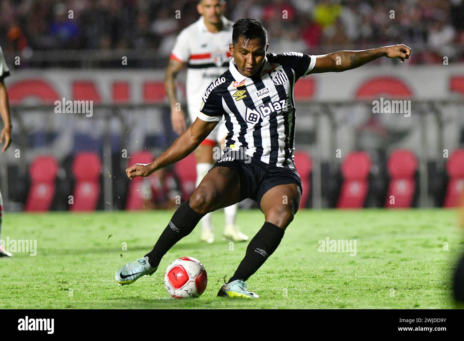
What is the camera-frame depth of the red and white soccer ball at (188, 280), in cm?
508.6
